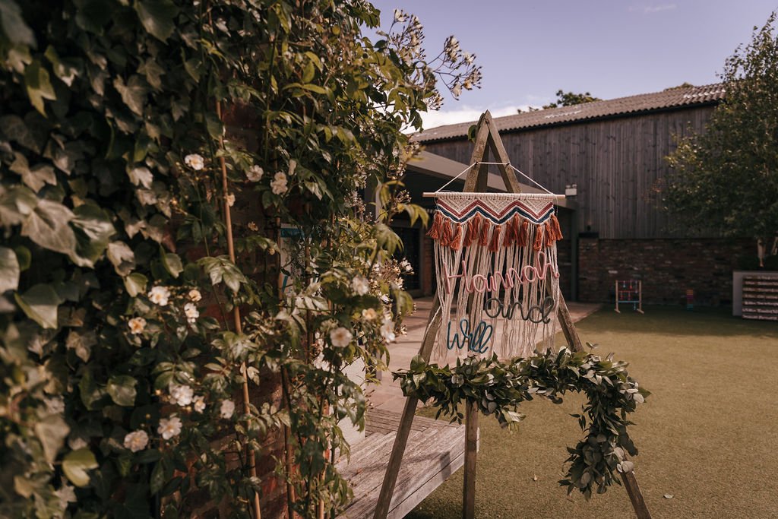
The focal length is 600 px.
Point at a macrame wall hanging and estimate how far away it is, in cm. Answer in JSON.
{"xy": [495, 272], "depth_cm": 319.8}
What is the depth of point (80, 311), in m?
2.46
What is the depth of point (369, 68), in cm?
283.0
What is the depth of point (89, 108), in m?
2.43
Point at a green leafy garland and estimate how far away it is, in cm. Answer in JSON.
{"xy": [550, 385], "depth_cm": 312.8}
